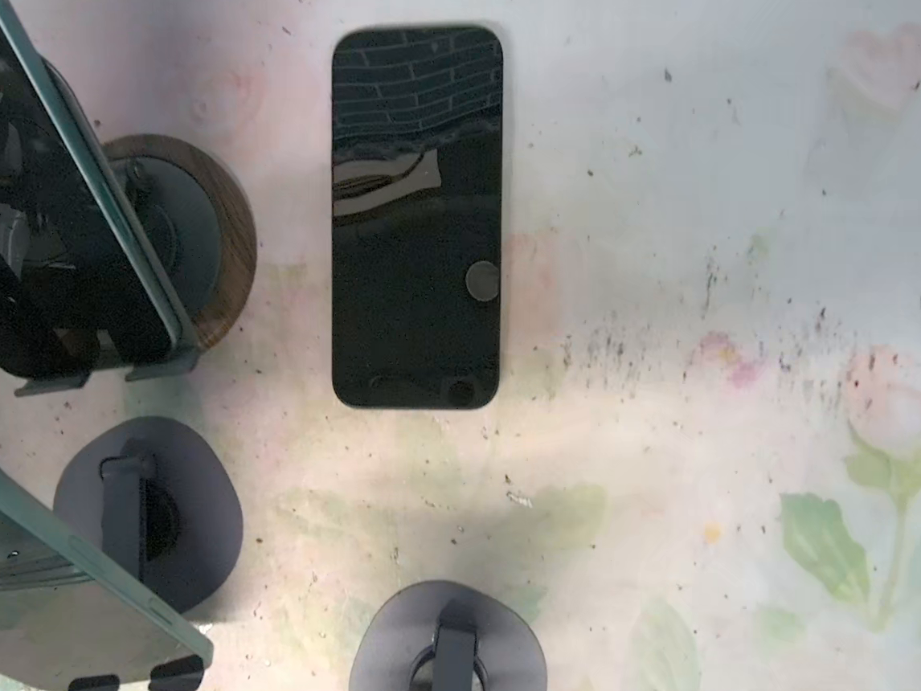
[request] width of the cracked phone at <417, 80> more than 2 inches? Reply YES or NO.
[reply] YES.
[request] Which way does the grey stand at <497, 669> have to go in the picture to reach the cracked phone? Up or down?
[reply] up
